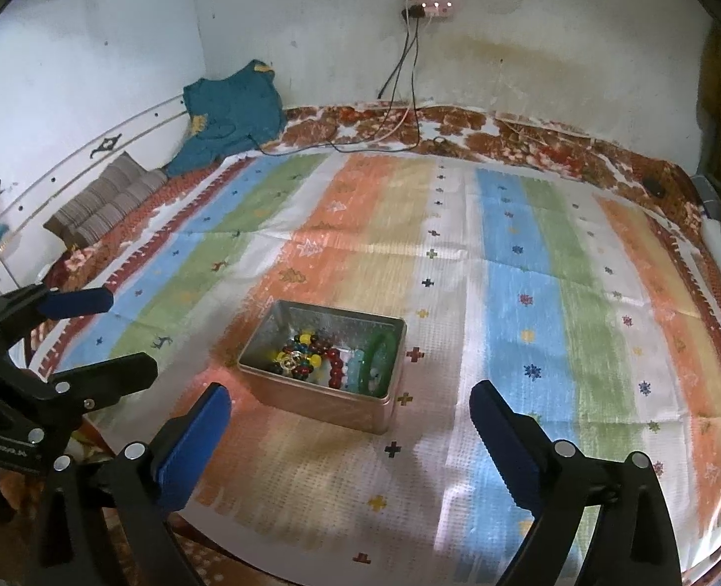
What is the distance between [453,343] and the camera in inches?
13.08

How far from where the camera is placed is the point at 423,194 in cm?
57.9

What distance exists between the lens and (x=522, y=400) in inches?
10.78

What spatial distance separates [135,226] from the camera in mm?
606

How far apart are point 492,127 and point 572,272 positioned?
2.065 feet

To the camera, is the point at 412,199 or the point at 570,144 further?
the point at 570,144

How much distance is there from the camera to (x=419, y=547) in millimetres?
173

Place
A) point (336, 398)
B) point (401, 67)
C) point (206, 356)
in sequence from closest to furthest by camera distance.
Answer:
point (336, 398), point (206, 356), point (401, 67)

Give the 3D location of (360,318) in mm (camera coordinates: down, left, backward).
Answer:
(25, 0, -298)

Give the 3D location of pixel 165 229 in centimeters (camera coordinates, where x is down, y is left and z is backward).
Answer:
(-14.8, 43.6, -57.6)

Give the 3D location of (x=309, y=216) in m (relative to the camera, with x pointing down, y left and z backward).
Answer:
(-0.140, 0.093, -0.544)

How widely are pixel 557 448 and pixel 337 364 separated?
27.3 cm

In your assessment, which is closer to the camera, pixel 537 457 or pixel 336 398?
pixel 537 457

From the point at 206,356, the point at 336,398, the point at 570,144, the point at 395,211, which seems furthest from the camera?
the point at 570,144

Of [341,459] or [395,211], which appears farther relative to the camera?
[395,211]

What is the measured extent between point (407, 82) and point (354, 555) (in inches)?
46.77

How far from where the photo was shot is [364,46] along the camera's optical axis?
32.09 inches

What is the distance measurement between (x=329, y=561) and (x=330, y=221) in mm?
490

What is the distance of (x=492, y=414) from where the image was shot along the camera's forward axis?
0.09 meters

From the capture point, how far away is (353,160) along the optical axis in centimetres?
70.9

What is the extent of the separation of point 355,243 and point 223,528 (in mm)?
419

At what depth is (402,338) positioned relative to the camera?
0.27m

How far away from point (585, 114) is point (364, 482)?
1.20 metres
